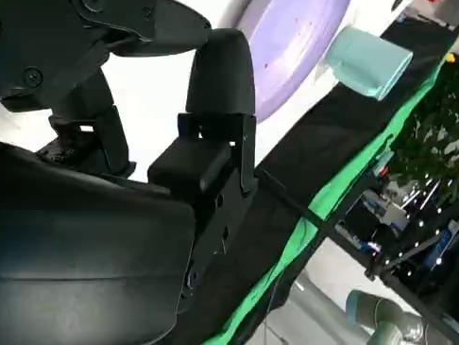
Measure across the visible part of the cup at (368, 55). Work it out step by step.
Physical size ≈ 8.2 cm
Edges: (352, 90), (378, 37)
Size in pixels = √((378 − 352)² + (90 − 37)²) = 59 px
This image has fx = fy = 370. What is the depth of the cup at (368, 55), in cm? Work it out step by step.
Depth = focal length × physical size ÷ size in pixels = 370 × 8.2 ÷ 59 = 51.4 cm
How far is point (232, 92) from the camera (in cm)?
11.8
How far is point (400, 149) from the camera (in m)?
4.043
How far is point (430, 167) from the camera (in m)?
3.969
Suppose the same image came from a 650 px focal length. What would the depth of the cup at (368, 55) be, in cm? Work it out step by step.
Depth = focal length × physical size ÷ size in pixels = 650 × 8.2 ÷ 59 = 90.3 cm
